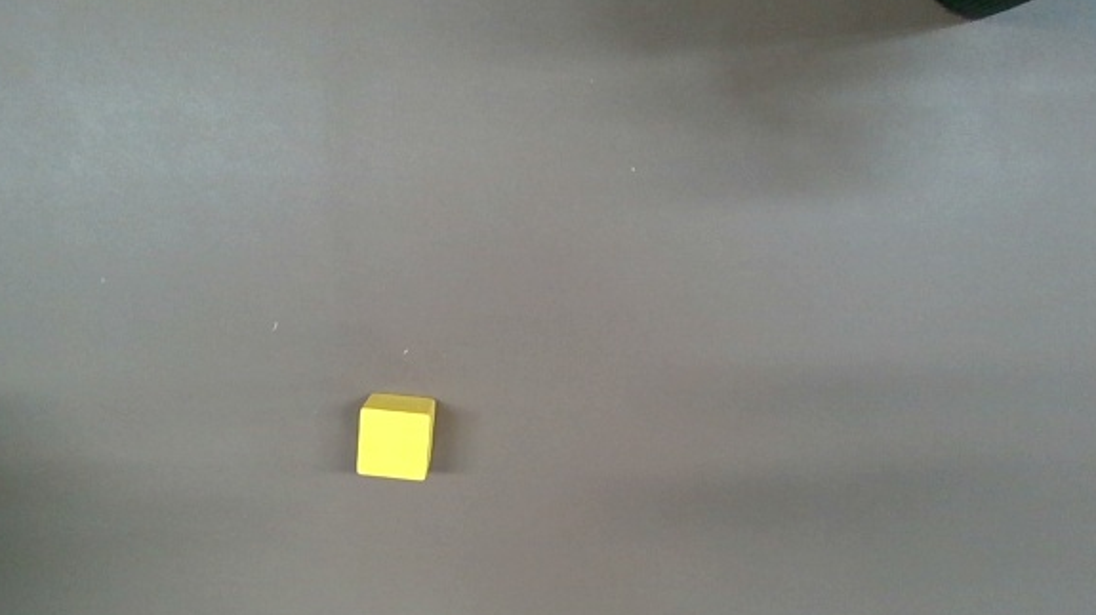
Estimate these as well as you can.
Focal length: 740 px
- gripper opening for the yellow block: 53 mm
- the yellow block distance to camera: 521 mm
